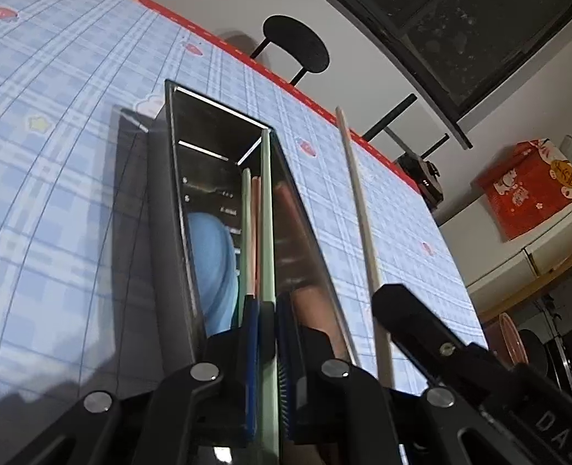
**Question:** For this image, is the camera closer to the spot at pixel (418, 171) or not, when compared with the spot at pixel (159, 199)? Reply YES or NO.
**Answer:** NO

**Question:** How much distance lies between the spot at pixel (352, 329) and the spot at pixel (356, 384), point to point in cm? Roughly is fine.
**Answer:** 18 cm

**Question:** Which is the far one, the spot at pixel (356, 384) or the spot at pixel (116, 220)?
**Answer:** the spot at pixel (116, 220)

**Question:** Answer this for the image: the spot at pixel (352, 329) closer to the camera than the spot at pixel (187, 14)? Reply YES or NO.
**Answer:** YES

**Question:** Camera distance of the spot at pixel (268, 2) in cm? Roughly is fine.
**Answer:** 97 cm

